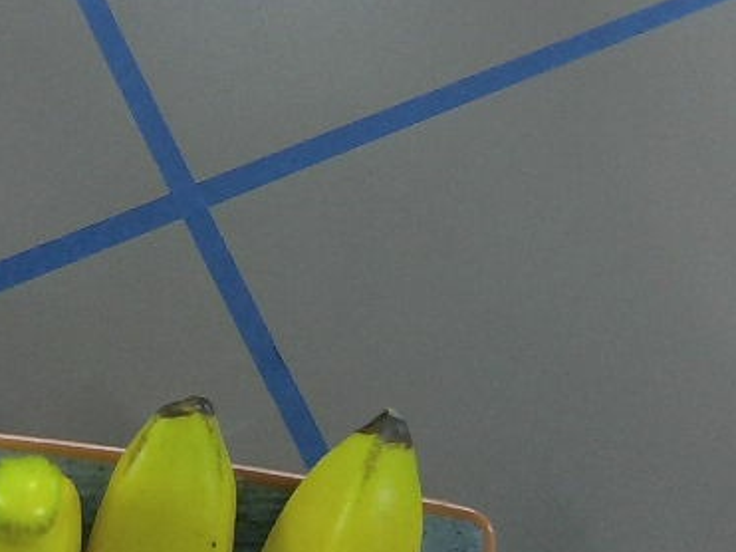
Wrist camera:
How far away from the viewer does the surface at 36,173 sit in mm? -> approx. 316mm
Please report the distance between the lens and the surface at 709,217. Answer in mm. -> approx. 402mm
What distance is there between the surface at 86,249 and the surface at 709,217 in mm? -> approx. 258mm
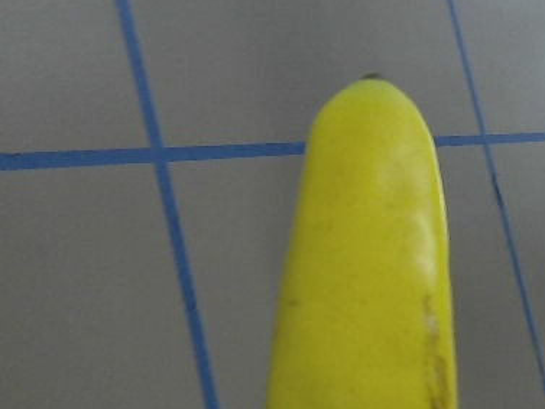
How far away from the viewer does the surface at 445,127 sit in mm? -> approx. 595mm
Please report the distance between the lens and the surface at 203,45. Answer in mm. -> approx. 454mm
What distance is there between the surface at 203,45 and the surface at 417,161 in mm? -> approx. 349mm
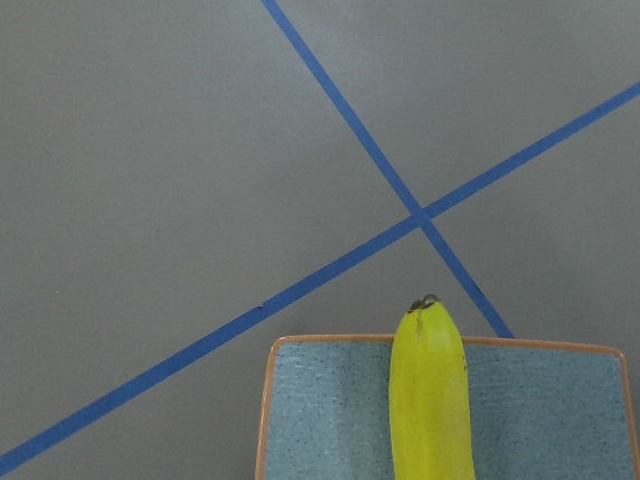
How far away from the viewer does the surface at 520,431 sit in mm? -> approx. 285mm
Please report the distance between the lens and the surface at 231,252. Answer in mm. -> approx. 350mm
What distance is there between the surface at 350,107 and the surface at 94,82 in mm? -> approx. 186mm
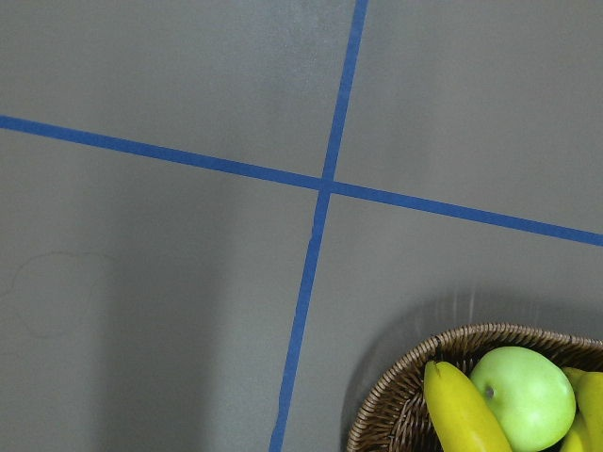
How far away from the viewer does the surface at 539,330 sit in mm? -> approx. 326mm
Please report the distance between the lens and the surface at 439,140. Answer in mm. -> approx. 369mm
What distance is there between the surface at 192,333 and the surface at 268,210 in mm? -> approx. 117mm
